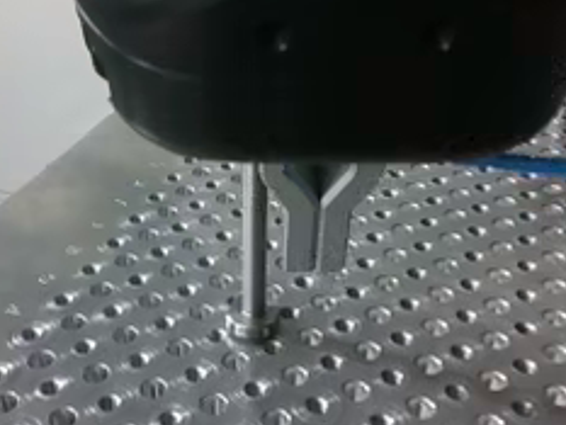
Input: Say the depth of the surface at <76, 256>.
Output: 29.3 centimetres
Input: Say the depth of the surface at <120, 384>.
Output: 23.2 centimetres
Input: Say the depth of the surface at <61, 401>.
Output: 22.5 centimetres
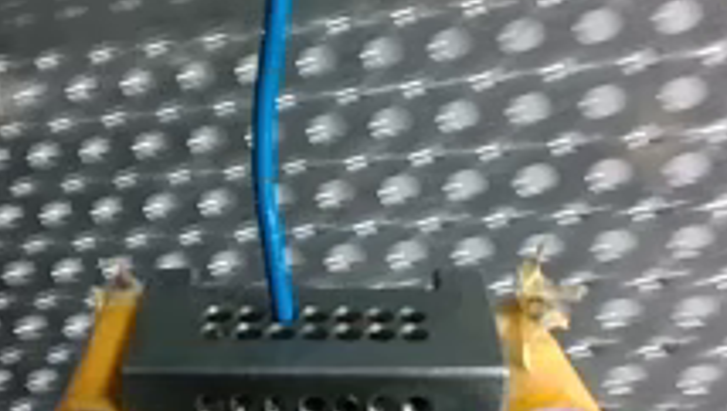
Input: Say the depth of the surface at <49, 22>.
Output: 32.7 centimetres
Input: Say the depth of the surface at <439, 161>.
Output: 30.0 centimetres
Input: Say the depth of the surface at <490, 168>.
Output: 29.6 centimetres
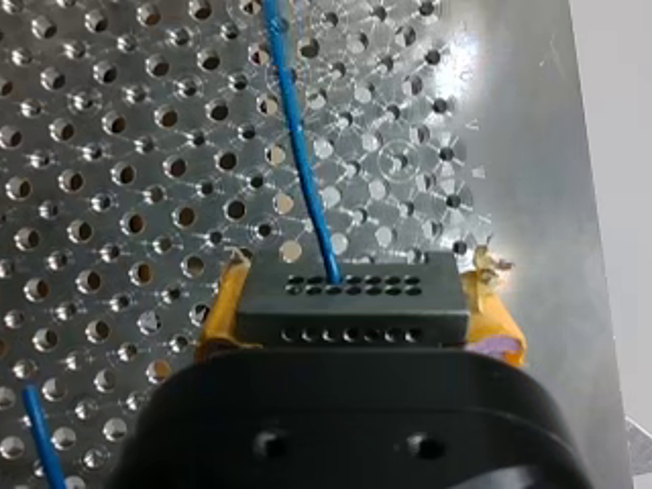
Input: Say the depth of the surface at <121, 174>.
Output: 24.7 centimetres
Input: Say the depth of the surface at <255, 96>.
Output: 24.9 centimetres
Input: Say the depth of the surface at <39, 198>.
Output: 24.4 centimetres
